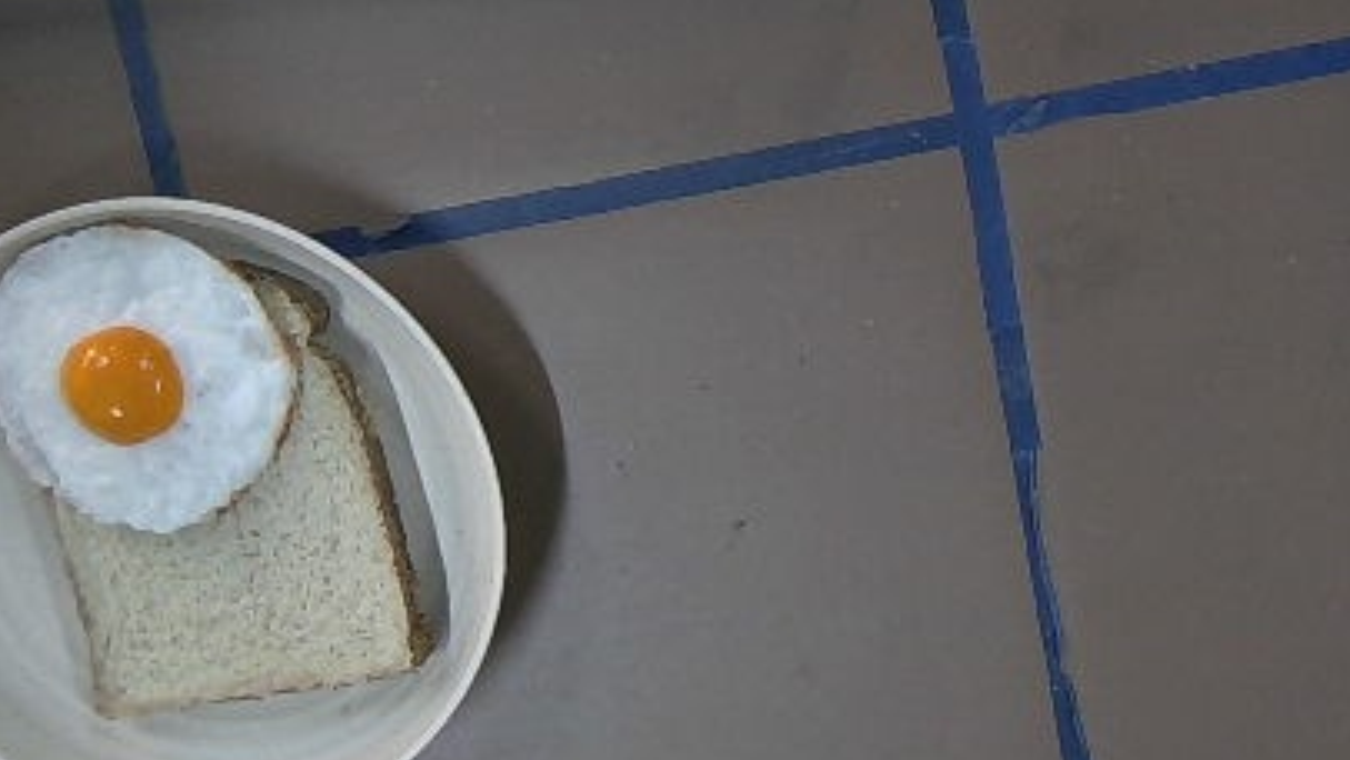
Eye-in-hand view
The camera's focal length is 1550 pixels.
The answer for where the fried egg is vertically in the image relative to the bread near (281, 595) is up.
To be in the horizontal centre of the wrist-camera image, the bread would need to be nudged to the right.
